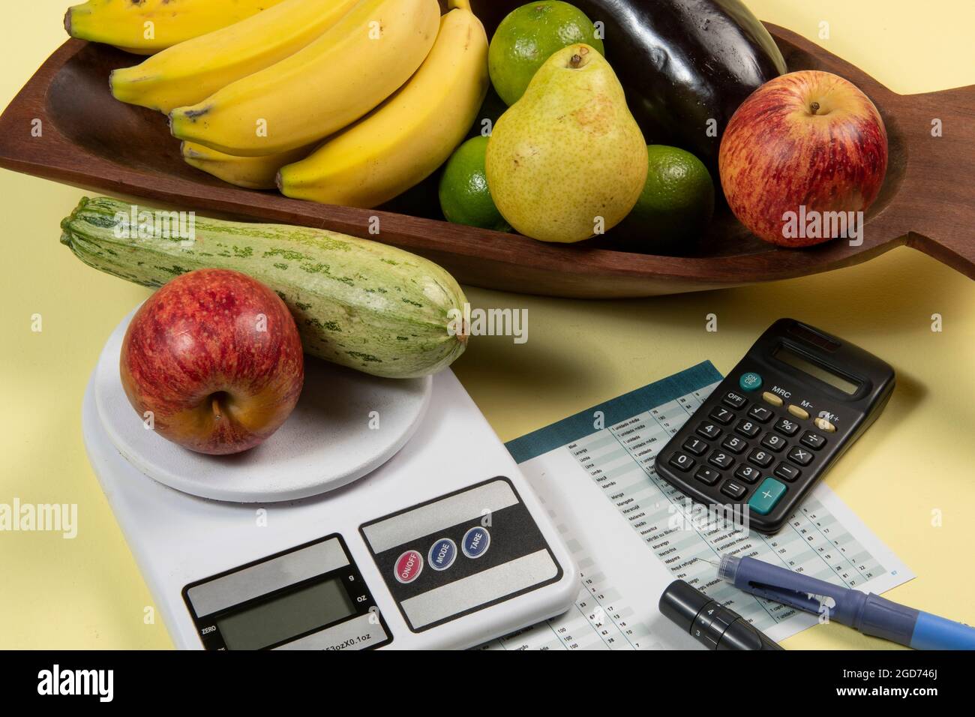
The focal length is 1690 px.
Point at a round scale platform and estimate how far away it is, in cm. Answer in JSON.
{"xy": [286, 454], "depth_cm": 74.2}
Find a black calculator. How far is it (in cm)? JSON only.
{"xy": [776, 422], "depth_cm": 78.0}
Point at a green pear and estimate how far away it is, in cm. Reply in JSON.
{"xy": [568, 151], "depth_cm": 75.5}
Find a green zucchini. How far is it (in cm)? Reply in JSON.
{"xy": [301, 270], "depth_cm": 74.3}
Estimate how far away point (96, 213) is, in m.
0.766
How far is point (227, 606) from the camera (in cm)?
69.8
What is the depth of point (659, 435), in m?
0.799
